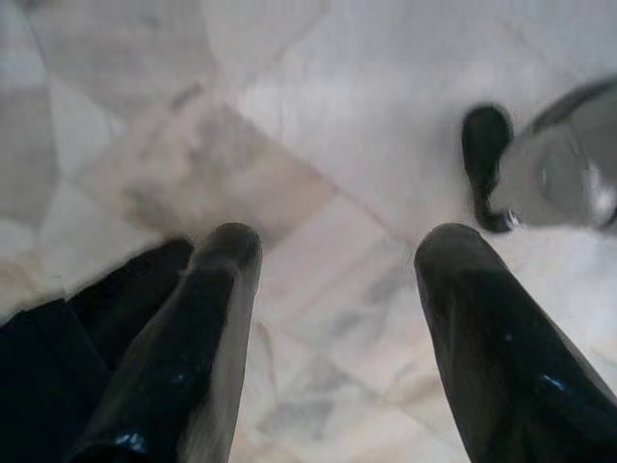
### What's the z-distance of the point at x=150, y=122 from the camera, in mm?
About 656 mm

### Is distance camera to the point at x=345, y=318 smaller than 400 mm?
No

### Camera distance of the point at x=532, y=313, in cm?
About 6.7 cm

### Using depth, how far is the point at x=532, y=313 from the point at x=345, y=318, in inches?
About 25.6 in

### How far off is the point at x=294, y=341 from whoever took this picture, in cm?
About 73.8 cm

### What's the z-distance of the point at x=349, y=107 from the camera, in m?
About 0.592 m

